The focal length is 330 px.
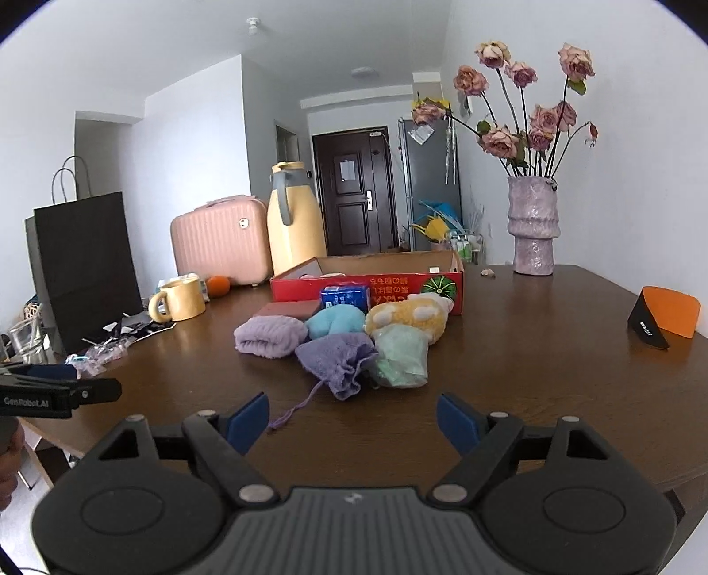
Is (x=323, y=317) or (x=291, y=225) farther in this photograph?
(x=291, y=225)

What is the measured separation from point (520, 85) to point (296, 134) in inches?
163.13

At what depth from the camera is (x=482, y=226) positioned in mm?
2118

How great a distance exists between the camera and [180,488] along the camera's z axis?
0.052 meters

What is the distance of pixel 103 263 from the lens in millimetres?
570

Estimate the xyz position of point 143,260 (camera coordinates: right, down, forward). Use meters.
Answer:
(-2.451, -0.681, 3.198)

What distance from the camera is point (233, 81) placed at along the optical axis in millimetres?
2384

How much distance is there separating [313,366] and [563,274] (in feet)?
2.187

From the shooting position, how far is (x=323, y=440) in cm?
25.8

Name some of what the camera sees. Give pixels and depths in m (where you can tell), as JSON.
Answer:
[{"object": "rolled lilac towel", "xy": [269, 337], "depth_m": 0.401}, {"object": "blue plush", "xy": [336, 322], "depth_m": 0.438}, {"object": "small blue carton", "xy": [345, 299], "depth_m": 0.501}, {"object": "yellow plush", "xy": [409, 316]}, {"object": "purple pouch", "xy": [339, 363], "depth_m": 0.306}, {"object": "red box", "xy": [369, 280], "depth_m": 0.510}]

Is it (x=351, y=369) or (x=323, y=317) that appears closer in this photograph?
(x=351, y=369)

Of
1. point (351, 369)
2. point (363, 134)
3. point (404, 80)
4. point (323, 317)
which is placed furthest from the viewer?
point (363, 134)

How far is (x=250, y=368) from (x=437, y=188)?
304.7cm

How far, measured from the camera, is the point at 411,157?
9.523ft

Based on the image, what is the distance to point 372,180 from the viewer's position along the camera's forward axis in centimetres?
455.5

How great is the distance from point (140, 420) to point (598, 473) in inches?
4.61

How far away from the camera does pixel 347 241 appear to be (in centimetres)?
493.7

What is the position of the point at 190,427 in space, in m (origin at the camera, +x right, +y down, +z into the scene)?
(-0.045, 0.029, 0.079)
